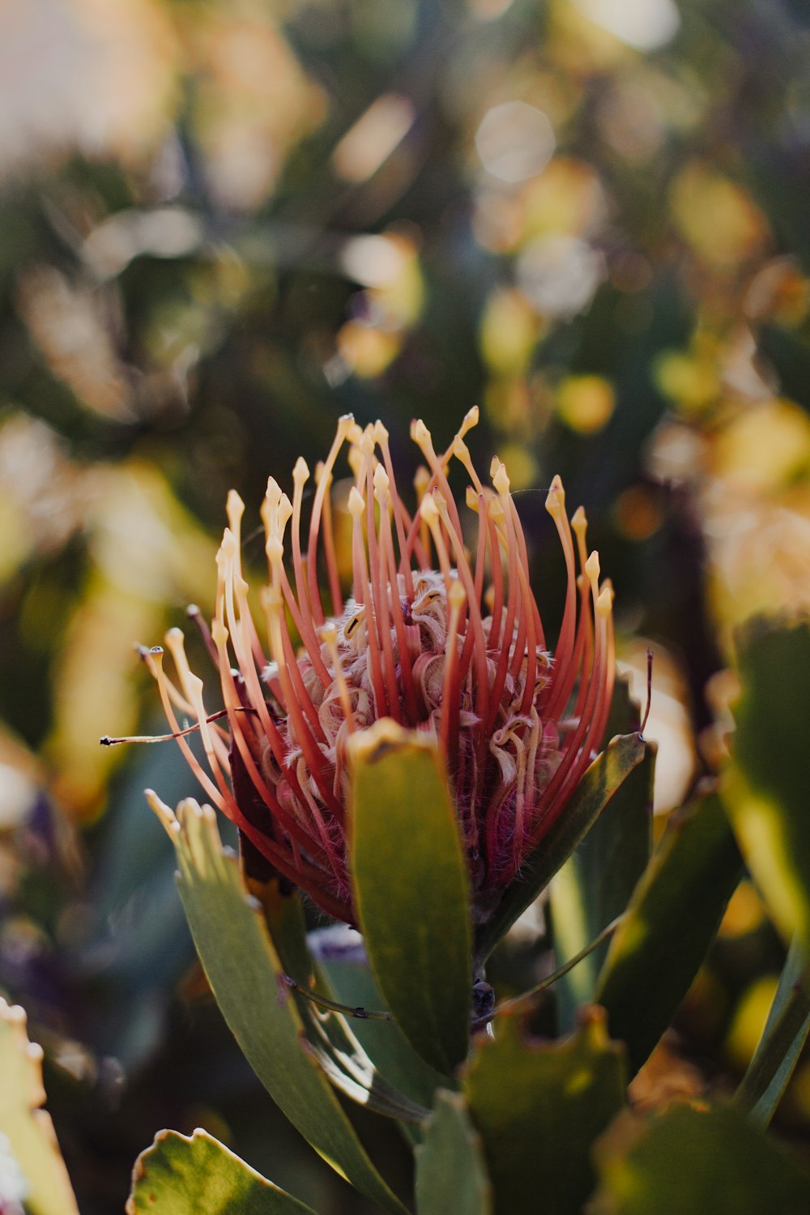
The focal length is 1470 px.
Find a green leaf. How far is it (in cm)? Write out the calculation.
Position in the image: (413, 888)
Opposite edges: (386, 718), (442, 1071)
Size in the image = √((442 − 386)² + (1071 − 718)²) = 357 px
True size ≈ 7.0 cm
Distance = focal length × true size ÷ size in the image = 1470 × 7.0 ÷ 357 = 28.8 cm
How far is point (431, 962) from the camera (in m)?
0.30
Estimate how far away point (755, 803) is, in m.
0.26
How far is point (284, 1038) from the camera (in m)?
0.29
